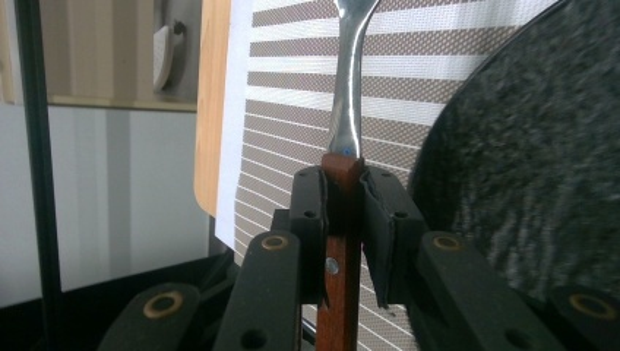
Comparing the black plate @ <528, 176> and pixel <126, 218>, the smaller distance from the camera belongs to the black plate @ <528, 176>.
